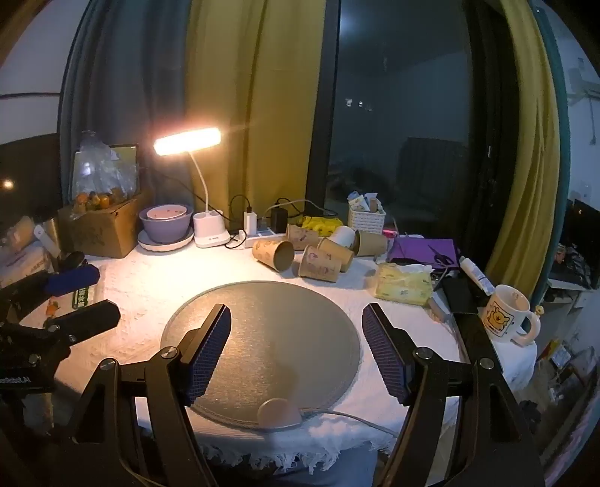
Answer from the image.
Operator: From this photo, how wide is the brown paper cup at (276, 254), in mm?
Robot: The brown paper cup at (276, 254): about 61 mm.
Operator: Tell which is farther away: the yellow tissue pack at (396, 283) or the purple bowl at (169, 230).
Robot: That's the purple bowl.
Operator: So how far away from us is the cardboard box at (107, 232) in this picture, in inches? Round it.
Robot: 17 in.
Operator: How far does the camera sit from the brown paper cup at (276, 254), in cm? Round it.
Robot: I'd estimate 51 cm.
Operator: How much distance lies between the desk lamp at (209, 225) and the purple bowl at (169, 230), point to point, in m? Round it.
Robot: Estimated: 0.12 m.
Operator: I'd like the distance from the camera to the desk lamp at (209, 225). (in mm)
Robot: 620 mm or so.
